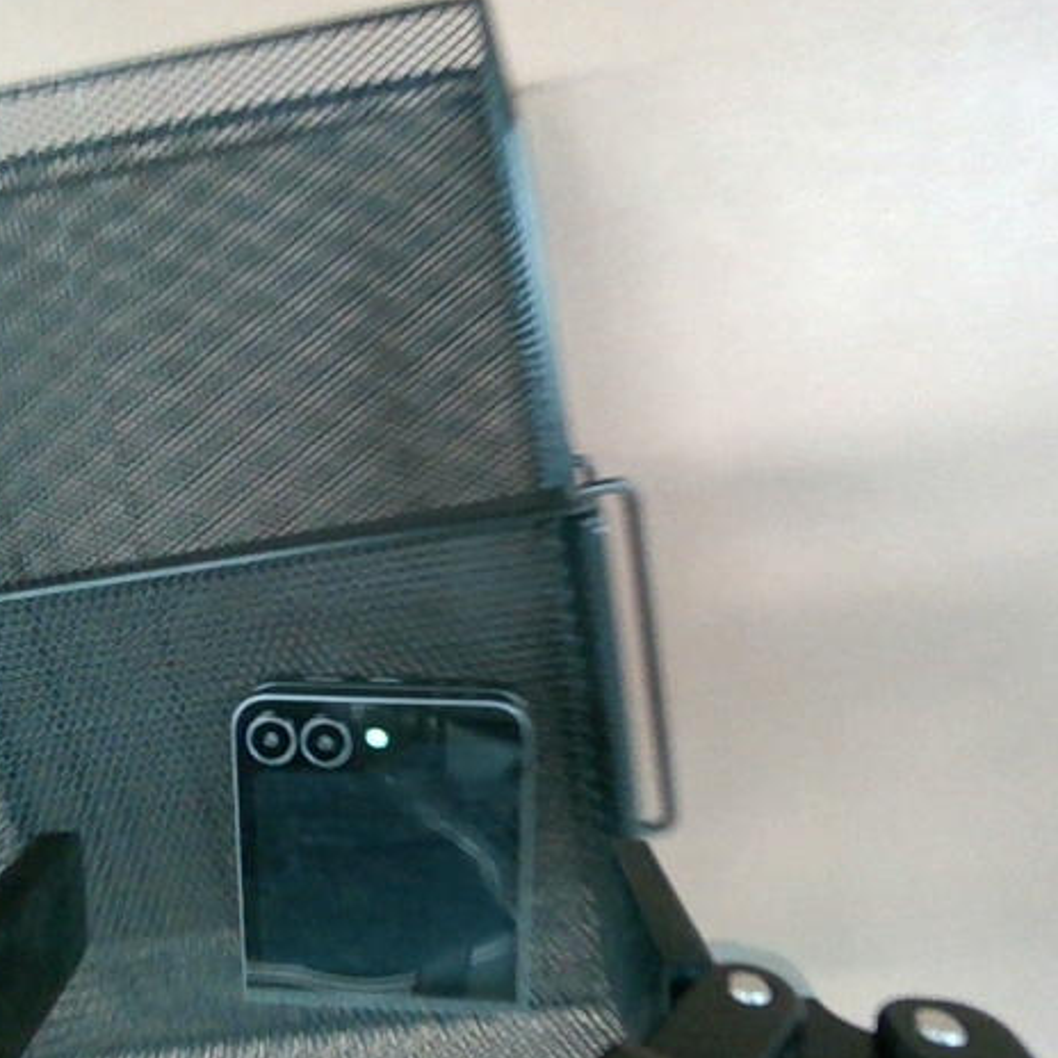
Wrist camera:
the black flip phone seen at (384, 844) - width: 7.3 centimeters
